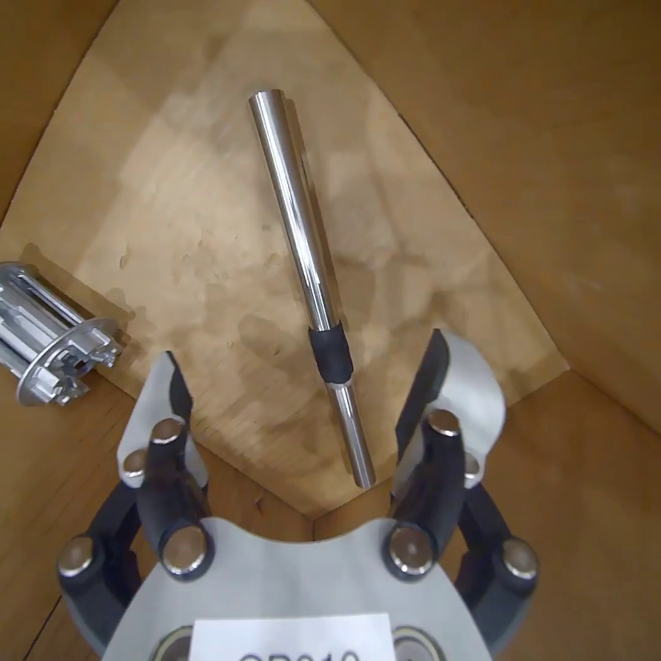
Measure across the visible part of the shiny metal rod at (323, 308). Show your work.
Physical size ≈ 24.0 cm
Endpoints: (268, 91), (369, 487)
Size in pixels = √((369 - 268)² + (487 - 91)²) = 409 px
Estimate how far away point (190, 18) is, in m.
0.127
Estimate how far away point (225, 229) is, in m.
0.164
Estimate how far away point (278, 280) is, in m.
0.175
